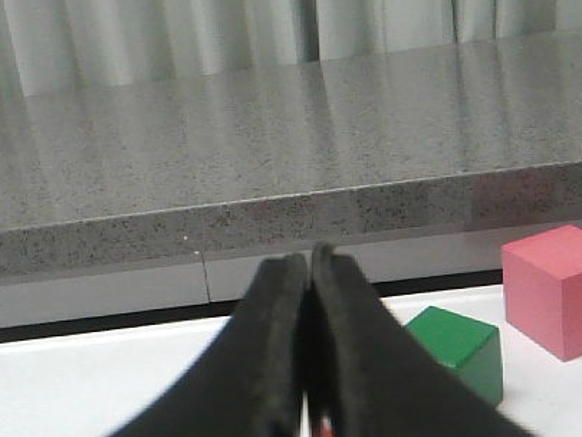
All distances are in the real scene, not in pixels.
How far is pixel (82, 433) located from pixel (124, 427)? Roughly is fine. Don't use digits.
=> Forty-four centimetres.
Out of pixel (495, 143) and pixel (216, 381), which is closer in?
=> Pixel (216, 381).
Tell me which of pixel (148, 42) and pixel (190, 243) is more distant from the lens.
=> Pixel (148, 42).
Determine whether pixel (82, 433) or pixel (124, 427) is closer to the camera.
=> Pixel (124, 427).
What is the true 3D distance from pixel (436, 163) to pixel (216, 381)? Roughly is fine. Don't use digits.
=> Fifty-one centimetres.
